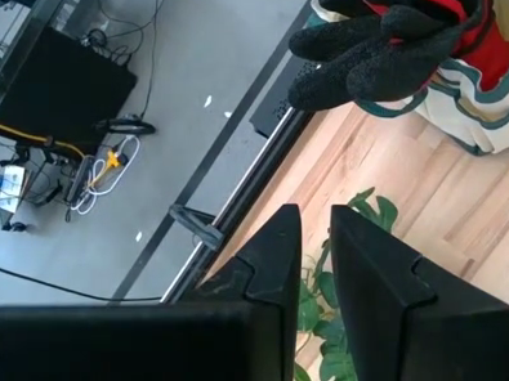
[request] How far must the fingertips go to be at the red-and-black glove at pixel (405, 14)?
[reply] 202 millimeters in a straight line.
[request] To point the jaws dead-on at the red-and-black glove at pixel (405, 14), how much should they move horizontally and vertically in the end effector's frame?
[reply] You'd move 69 millimeters right and 49 millimeters up.
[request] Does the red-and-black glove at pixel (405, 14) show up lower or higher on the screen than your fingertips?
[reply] In the image, the red-and-black glove at pixel (405, 14) appears higher than the fingertips.
